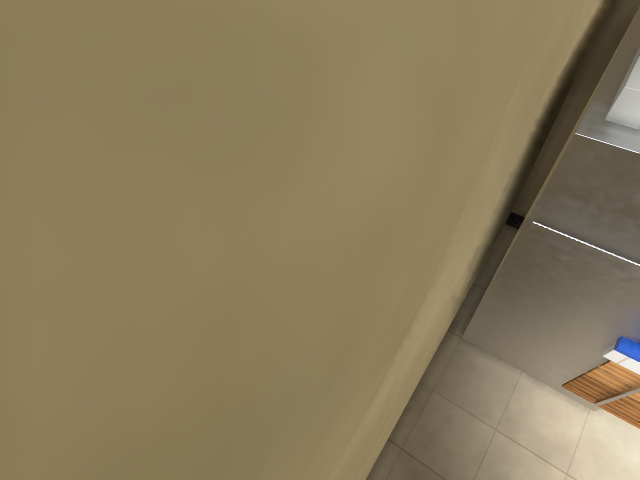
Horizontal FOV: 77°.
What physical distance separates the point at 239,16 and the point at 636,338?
2.037m

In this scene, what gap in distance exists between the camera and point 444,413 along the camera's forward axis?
2.446 m

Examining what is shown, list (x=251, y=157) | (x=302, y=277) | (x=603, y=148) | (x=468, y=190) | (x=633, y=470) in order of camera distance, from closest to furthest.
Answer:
(x=251, y=157) → (x=302, y=277) → (x=468, y=190) → (x=603, y=148) → (x=633, y=470)

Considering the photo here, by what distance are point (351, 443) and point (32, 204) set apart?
32.80 inches

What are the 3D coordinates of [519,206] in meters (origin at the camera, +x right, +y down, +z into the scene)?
(1.450, -0.243, 2.908)

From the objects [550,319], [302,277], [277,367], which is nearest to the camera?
[302,277]

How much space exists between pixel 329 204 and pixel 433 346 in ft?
6.480

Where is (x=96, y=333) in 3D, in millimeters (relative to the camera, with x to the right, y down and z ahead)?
(-62, 26, 111)

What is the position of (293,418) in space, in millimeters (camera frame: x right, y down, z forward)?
(-22, 147, 330)

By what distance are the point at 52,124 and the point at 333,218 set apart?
149 millimetres

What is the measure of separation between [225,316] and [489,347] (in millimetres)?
2680

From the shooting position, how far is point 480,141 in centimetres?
49.3

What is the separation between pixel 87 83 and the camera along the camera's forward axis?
0.080 m

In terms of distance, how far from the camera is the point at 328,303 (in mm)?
272

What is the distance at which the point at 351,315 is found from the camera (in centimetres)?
34.0

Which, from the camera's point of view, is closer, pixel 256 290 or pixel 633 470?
pixel 256 290

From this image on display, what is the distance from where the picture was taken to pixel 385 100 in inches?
7.99

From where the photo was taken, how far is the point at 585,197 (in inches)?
48.49

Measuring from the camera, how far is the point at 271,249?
17.2 cm

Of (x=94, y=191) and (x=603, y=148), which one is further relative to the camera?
(x=603, y=148)

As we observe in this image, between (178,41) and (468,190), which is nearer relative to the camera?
(178,41)

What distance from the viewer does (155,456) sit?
0.551ft

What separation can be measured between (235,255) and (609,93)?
4.540 ft
